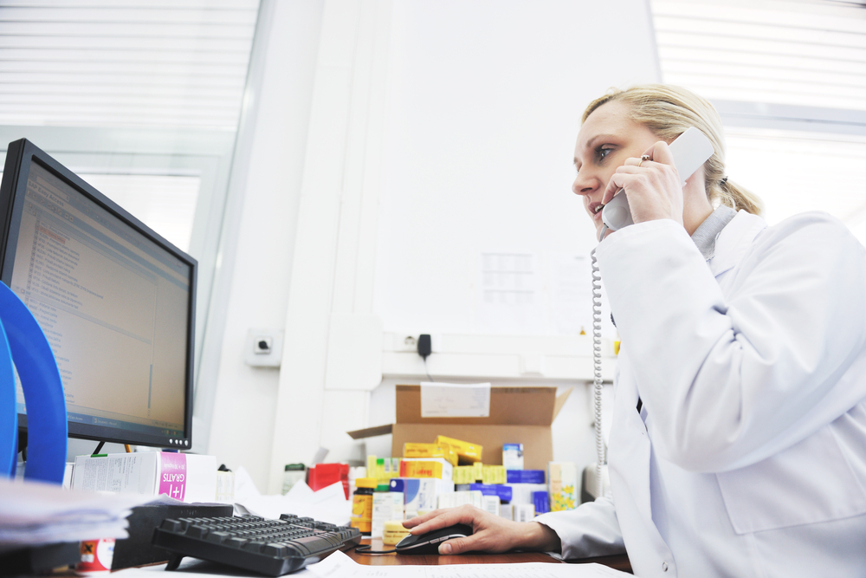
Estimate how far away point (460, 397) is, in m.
1.50
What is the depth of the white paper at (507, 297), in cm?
198.0
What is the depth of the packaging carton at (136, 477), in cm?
68.5
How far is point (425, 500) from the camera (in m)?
1.10
